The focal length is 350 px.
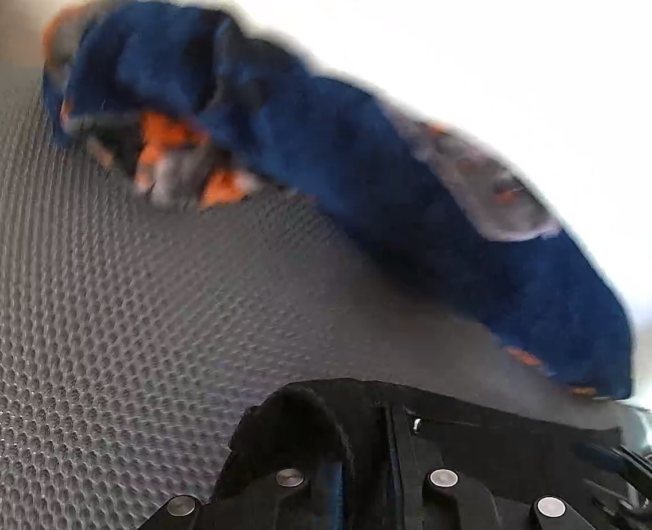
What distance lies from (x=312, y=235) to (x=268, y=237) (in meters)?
0.028

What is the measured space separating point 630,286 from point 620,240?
0.094m

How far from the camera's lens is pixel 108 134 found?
0.431 feet

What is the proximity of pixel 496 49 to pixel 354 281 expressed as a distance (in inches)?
6.91

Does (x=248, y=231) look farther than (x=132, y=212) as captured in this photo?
Yes

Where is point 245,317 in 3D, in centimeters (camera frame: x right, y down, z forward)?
(-3.3, 2.1, 14.3)

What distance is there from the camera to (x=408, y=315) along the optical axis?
20.2 centimetres

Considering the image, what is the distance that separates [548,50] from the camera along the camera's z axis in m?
0.169

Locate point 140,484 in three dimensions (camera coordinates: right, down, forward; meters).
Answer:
(-0.062, 0.066, 0.086)

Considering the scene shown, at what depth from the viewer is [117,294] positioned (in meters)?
0.116

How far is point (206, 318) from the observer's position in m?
0.133

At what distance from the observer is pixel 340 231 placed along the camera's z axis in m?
0.205

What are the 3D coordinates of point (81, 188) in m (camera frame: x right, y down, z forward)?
(-0.106, -0.037, 0.125)

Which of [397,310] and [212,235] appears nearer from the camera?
[212,235]

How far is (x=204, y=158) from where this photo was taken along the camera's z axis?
156 millimetres

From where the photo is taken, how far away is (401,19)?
17.6 cm

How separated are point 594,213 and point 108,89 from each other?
1.163 feet

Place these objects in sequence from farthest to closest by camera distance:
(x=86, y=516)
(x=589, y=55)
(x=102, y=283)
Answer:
1. (x=589, y=55)
2. (x=102, y=283)
3. (x=86, y=516)

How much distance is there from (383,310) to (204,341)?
0.333 ft

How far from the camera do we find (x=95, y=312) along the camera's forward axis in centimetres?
10.8

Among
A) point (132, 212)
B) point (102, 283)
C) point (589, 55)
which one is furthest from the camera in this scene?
point (589, 55)

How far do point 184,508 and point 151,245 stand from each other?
10.2cm
